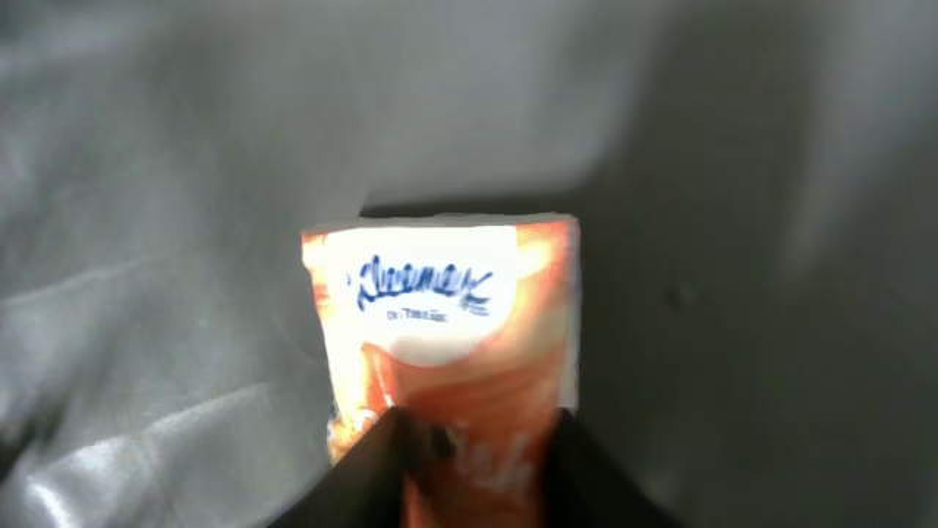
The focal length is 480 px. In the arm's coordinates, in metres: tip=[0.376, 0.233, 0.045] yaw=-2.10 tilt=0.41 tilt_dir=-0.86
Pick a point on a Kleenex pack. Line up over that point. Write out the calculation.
Kleenex pack: at (446, 307)
Going straight down, the gripper lands at: (467, 433)
Offset right in the image ~ -0.006 m
Offset up in the image ~ 0.029 m
Image right, in the arm's axes = (cos(yaw), sin(yaw)) = (cos(-2.10), sin(-2.10)) = (-0.505, -0.863)
Image up, in the arm's axes = (-sin(yaw), cos(yaw)) = (0.863, -0.505)
Move = offset right * image right + offset up * image up = -0.006 * (-0.505, -0.863) + 0.029 * (0.863, -0.505) = (0.028, -0.009) m
Goal = tip + move = (0.376, 0.233) + (0.028, -0.009) = (0.404, 0.224) m
Distance to move = sqrt(0.028**2 + (-0.009)**2) = 0.029 m
Lined up before the move (within 0.02 m)? 0.029 >= 0.02, so no
